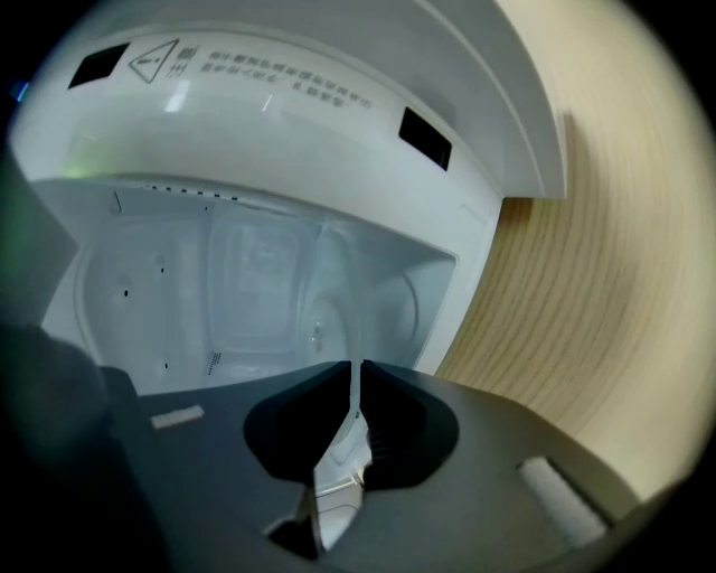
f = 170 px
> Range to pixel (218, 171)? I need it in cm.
2 centimeters.
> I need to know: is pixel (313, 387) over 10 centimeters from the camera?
Nope.
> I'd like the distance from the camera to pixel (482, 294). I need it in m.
0.09 meters.
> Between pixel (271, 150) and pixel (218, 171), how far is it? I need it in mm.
11 millimeters.
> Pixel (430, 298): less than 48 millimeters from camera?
Nope.
